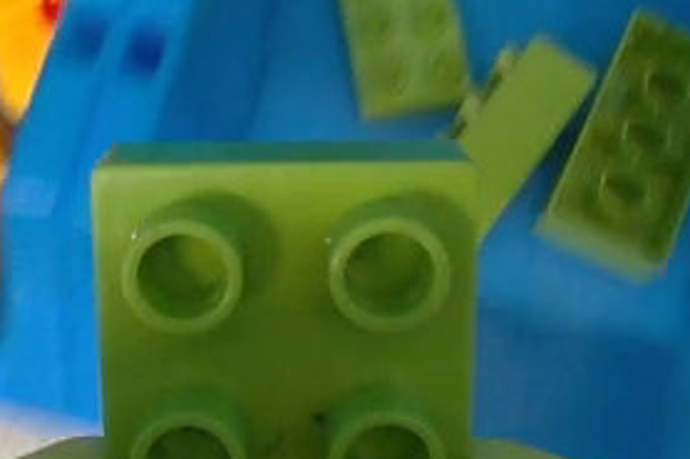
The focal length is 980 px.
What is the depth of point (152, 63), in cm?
16.9
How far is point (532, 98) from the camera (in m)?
0.25
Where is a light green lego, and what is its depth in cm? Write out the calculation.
Location: (284, 430)
Opposite edges: (105, 427), (470, 427)
Size in pixels = 470 - 105 = 365 px
True size ≈ 3.0 cm
Depth = focal length × true size / size in pixels = 980 × 3.0 / 365 = 8.1 cm
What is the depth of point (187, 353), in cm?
8.0
